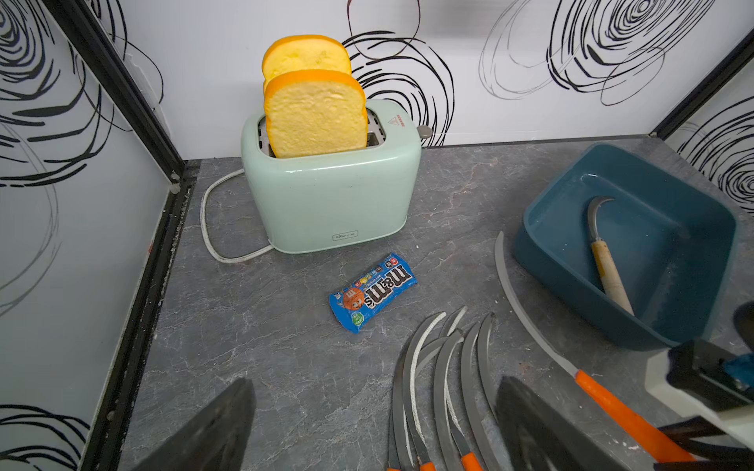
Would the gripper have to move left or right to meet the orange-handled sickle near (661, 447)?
right
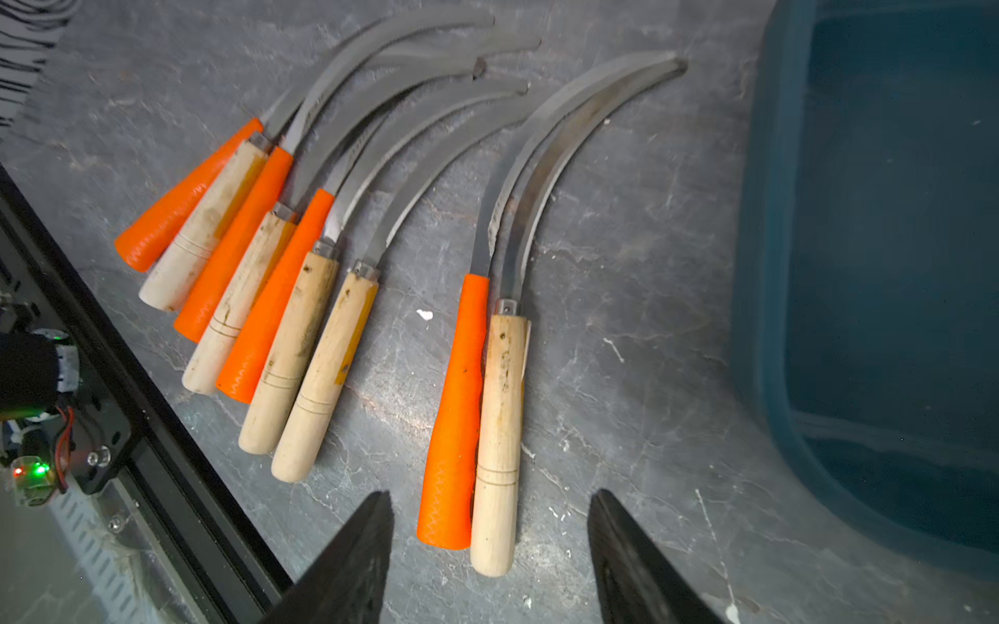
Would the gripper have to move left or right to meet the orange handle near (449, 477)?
left
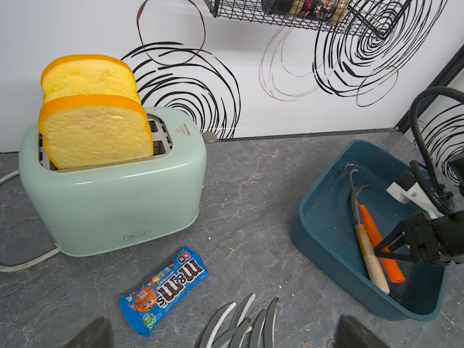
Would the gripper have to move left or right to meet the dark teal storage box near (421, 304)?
right
